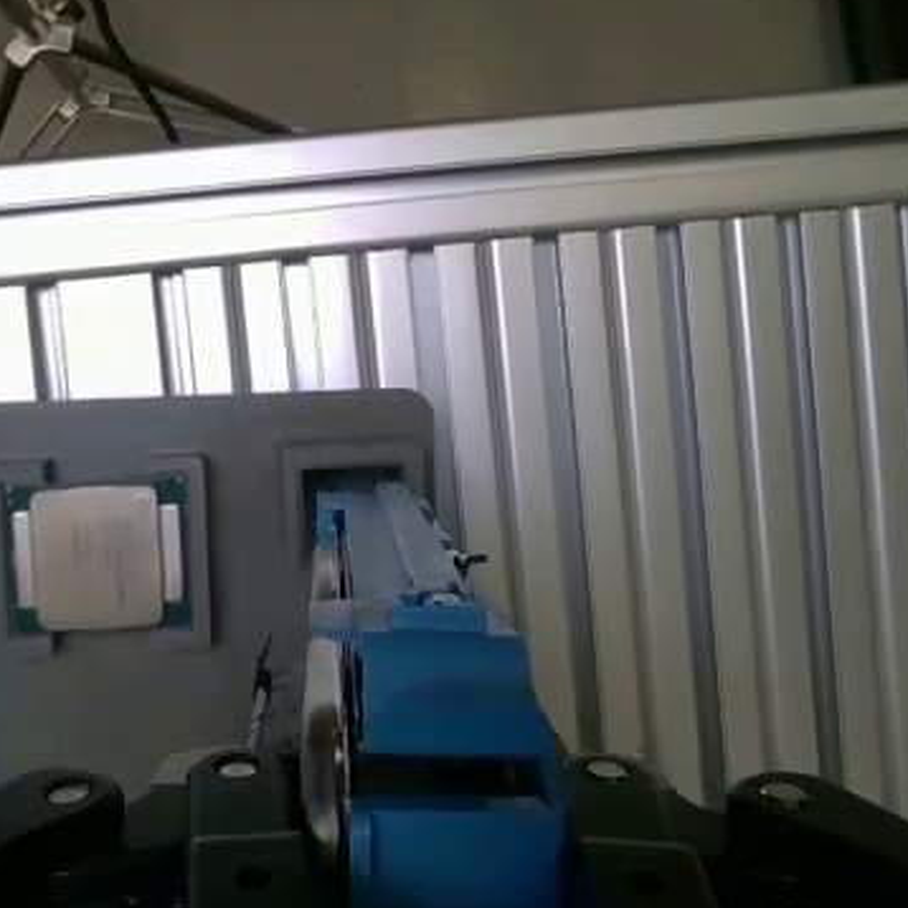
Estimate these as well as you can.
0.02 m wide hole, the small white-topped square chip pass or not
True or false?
False

